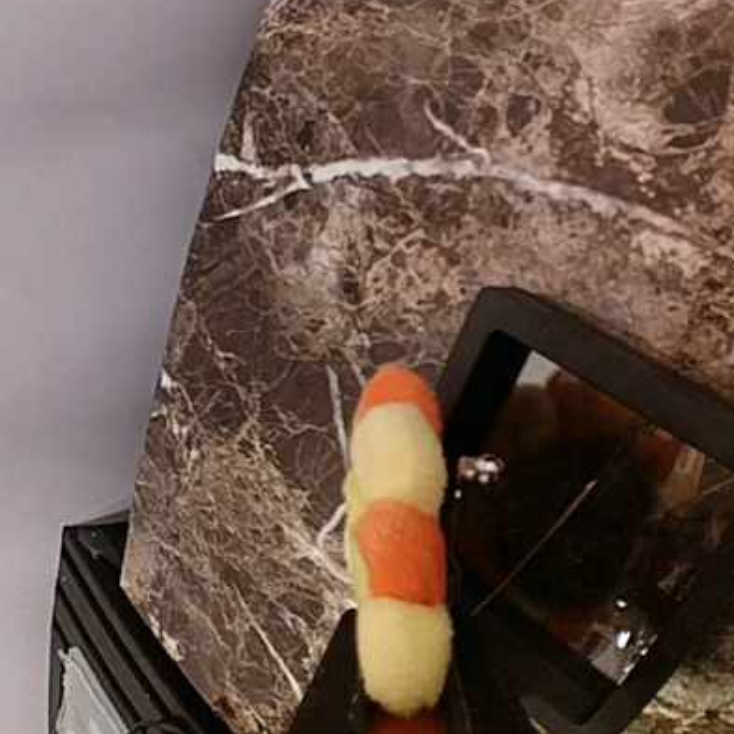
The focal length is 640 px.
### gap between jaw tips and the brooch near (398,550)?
0.031 m

